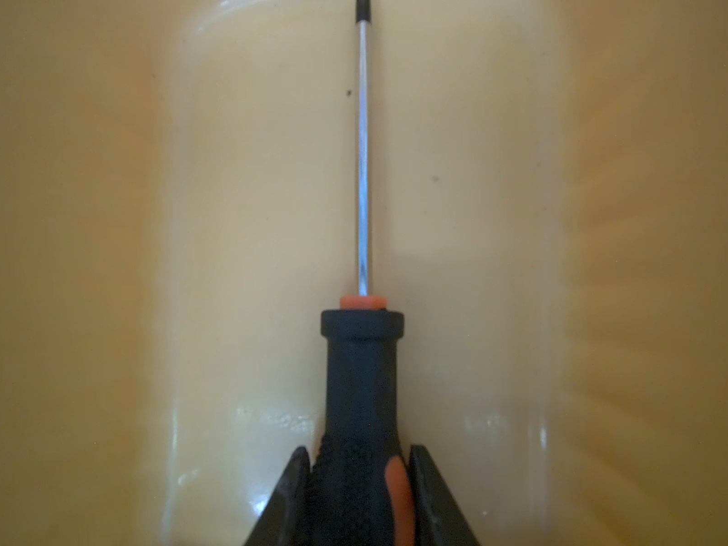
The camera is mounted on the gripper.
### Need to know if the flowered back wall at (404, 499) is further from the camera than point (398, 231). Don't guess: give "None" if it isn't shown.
None

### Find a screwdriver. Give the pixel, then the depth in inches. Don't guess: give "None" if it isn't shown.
(362, 373), 3.2 inches

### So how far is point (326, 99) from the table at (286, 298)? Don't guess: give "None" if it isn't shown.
None

